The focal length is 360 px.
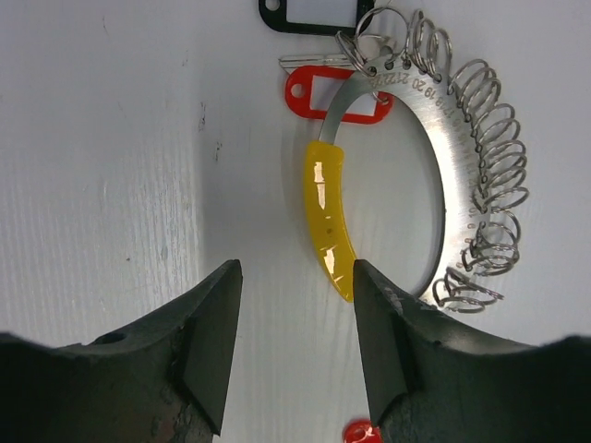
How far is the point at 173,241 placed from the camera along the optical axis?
0.165 m

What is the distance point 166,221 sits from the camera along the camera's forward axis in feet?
0.535

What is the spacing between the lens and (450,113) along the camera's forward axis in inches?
6.67

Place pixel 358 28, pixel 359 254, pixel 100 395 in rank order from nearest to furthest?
pixel 100 395, pixel 358 28, pixel 359 254

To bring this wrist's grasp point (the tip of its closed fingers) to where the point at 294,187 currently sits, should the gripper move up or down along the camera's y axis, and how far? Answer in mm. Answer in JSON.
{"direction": "up", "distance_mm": 35}

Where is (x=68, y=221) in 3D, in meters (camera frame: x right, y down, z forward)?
(-0.102, 0.000, 0.156)

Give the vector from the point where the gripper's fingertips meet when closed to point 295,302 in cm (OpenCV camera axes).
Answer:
(-0.1, 2.2, 3.3)

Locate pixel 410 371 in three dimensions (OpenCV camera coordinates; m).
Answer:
(0.021, 0.030, 0.070)

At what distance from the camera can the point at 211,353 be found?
0.095 m

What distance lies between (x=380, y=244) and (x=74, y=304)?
14.9 centimetres

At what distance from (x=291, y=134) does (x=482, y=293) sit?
13.5cm

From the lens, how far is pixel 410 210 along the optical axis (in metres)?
0.179

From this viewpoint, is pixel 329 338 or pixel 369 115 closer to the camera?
pixel 369 115

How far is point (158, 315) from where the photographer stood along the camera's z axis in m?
0.089

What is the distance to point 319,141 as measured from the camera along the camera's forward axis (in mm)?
159

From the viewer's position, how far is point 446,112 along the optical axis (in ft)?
0.554

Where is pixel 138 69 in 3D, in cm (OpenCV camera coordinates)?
(-6.6, -6.2, 14.7)

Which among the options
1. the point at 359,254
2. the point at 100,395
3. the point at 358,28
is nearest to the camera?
the point at 100,395

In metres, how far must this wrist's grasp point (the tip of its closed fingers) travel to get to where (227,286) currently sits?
0.038

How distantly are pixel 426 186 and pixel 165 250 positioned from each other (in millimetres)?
129

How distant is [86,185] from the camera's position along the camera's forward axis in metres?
0.154

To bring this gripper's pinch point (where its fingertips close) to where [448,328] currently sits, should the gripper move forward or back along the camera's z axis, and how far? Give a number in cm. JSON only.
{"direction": "back", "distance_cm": 7.0}

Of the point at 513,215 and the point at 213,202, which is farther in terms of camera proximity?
the point at 513,215

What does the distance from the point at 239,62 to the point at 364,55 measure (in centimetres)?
5.4

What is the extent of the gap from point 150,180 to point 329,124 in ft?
0.269

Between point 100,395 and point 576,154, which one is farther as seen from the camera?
point 576,154

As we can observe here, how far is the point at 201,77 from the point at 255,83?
0.022 m
